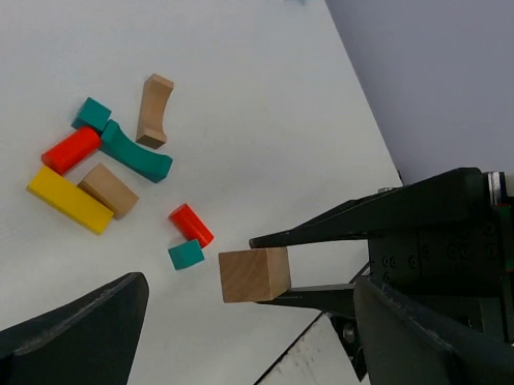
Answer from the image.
If a spotlight sweeping sideways lit the yellow bar first and then the tan arch at (153, 111), which way was it moving, right or left?
Answer: right
If the yellow bar were nudged slightly to the right in the image, would the gap between it and the red cylinder at (191, 225) in the photo shrink?
Answer: yes
If x runs from the photo's left edge rightward, is the small tan block at (109, 189)'s x minus the red cylinder at (191, 225)'s x positive?
Answer: no
Does the teal arch at (136, 152) come before or after the image centre in a left-to-right scan?
Answer: before
